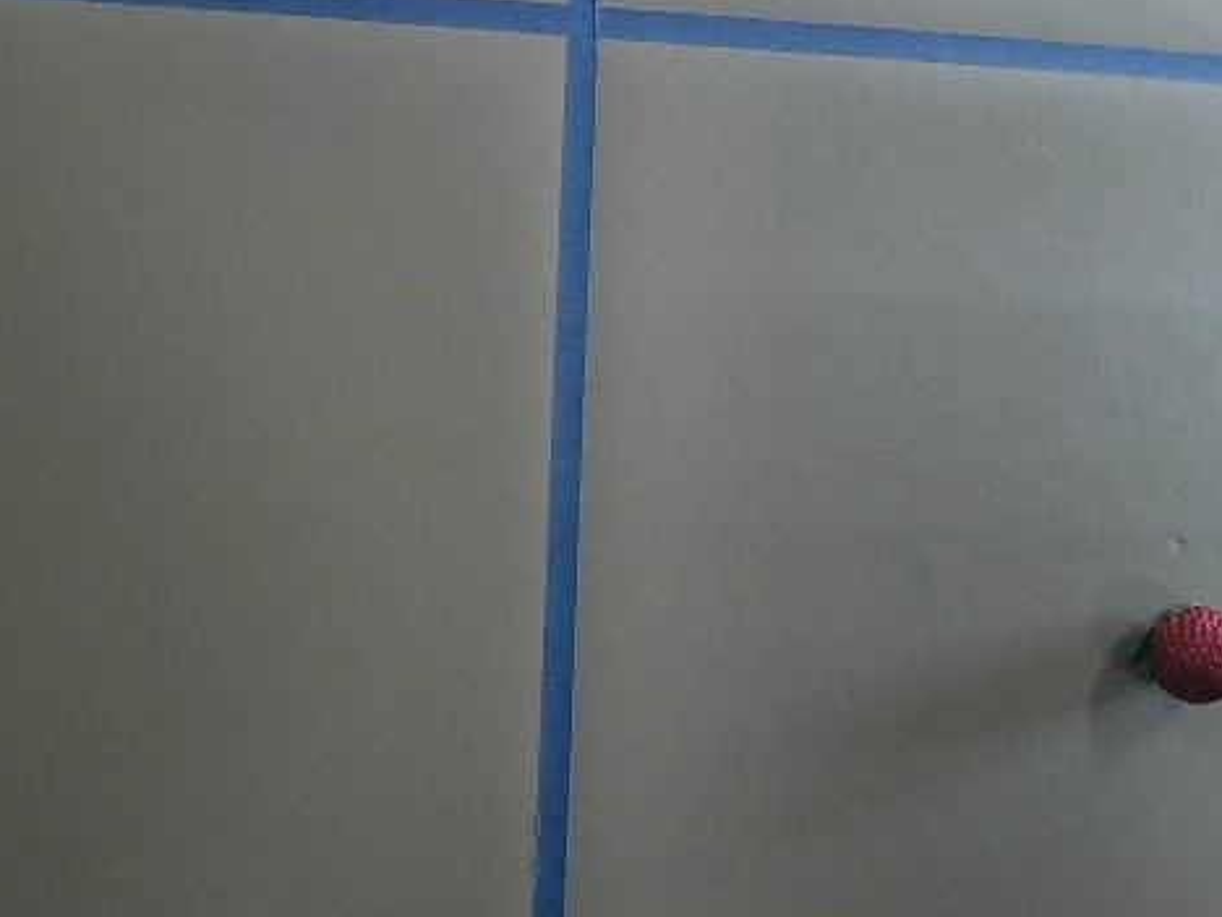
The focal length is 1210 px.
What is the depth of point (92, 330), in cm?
36.4
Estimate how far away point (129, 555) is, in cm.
36.4
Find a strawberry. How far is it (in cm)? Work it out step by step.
Position in the image: (1202, 651)
Edges: (1190, 605), (1208, 702)
Apparent size = sqrt((1208 - 1190)**2 + (702 - 605)**2) = 99 px
True size ~ 3.0 cm
Distance = focal length * true size / apparent size = 1210 * 3.0 / 99 = 36.7 cm
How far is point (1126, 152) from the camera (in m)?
0.402
